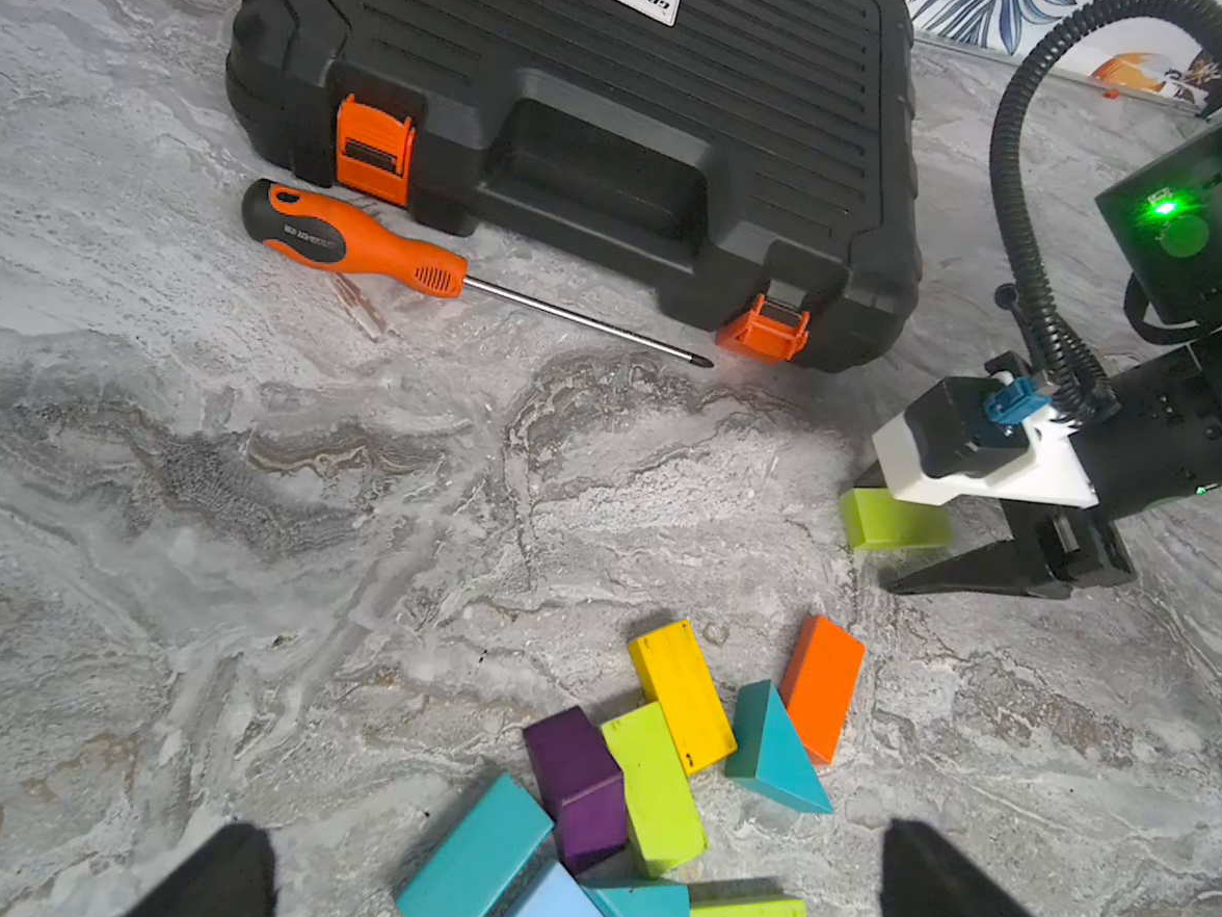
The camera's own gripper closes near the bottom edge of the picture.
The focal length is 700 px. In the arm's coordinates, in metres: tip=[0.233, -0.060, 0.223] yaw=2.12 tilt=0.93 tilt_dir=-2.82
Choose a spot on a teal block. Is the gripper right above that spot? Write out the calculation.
Teal block: pixel (487, 847)
Where the gripper would land: (427, 831)
Error right in the picture ≈ 0.022 m
Error up in the picture ≈ -0.006 m
Picture right, in the arm's axes = (cos(yaw), sin(yaw)) = (cos(2.12), sin(2.12)) = (-0.522, 0.853)
Picture up, in the arm's axes = (-sin(yaw), cos(yaw)) = (-0.853, -0.522)
Move = error right × picture right + error up × picture up = 0.022 × (-0.522, 0.853) + (-0.006) × (-0.853, -0.522) = (-0.006, 0.022) m
Target = tip + move = (0.233, -0.060) + (-0.006, 0.022) = (0.227, -0.038) m
Distance to move = √((-0.006)² + 0.022²) = 0.023 m
Lined up (within 0.02 m)? 0.023 ≥ 0.02, so no
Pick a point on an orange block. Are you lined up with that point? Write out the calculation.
Orange block: pixel (827, 661)
Where the gripper would land: (427, 831)
Error right in the picture ≈ 0.189 m
Error up in the picture ≈ 0.070 m
Picture right, in the arm's axes = (cos(yaw), sin(yaw)) = (cos(2.12), sin(2.12)) = (-0.522, 0.853)
Picture up, in the arm's axes = (-sin(yaw), cos(yaw)) = (-0.853, -0.522)
Move = error right × picture right + error up × picture up = 0.189 × (-0.522, 0.853) + 0.070 × (-0.853, -0.522) = (-0.158, 0.125) m
Target = tip + move = (0.233, -0.060) + (-0.158, 0.125) = (0.075, 0.065) m
Distance to move = √((-0.158)² + 0.125²) = 0.201 m
Lined up (within 0.02 m)? 0.201 ≥ 0.02, so no
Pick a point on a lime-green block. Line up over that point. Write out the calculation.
Lime-green block: pixel (882, 522)
Where the gripper would land: (427, 831)
Error right in the picture ≈ 0.234 m
Error up in the picture ≈ 0.141 m
Picture right, in the arm's axes = (cos(yaw), sin(yaw)) = (cos(2.12), sin(2.12)) = (-0.522, 0.853)
Picture up, in the arm's axes = (-sin(yaw), cos(yaw)) = (-0.853, -0.522)
Move = error right × picture right + error up × picture up = 0.234 × (-0.522, 0.853) + 0.141 × (-0.853, -0.522) = (-0.242, 0.126) m
Target = tip + move = (0.233, -0.060) + (-0.242, 0.126) = (-0.009, 0.066) m
Distance to move = √((-0.242)² + 0.126²) = 0.273 m
Lined up already (within 0.02 m)? 0.273 ≥ 0.02, so no
